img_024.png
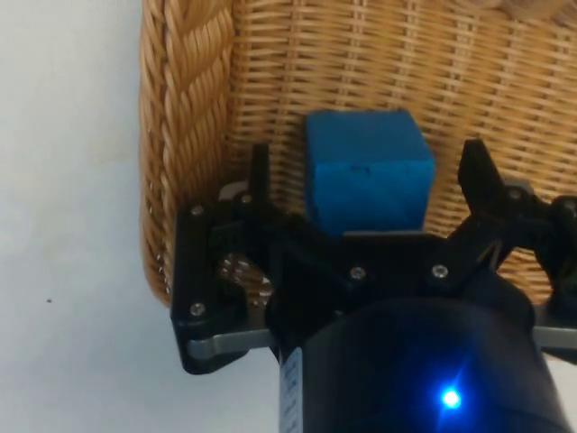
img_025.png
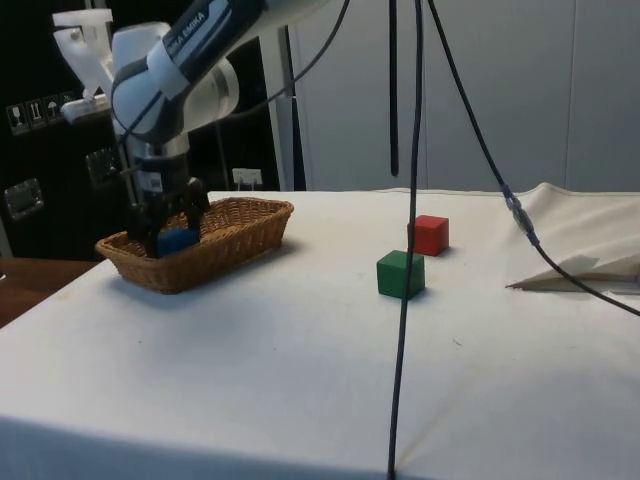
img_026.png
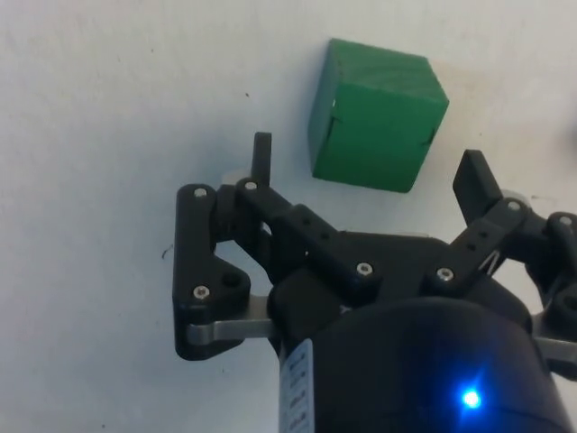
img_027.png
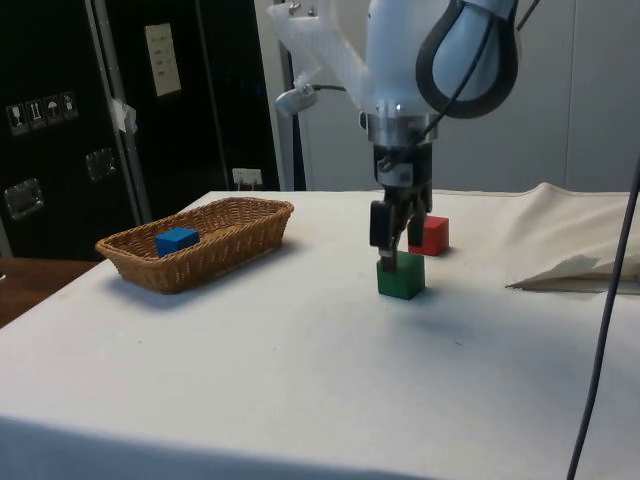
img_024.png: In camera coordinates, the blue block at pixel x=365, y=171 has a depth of 22.1 centimetres.
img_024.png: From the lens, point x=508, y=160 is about 28.2 centimetres away.
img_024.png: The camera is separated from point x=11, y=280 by 33.5 centimetres.
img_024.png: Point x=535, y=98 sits 26.5 centimetres from the camera.
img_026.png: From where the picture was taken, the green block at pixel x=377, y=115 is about 23.7 centimetres away.
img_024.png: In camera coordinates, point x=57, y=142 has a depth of 28.4 centimetres.
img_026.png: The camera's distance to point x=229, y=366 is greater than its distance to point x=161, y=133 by 12.8 centimetres.
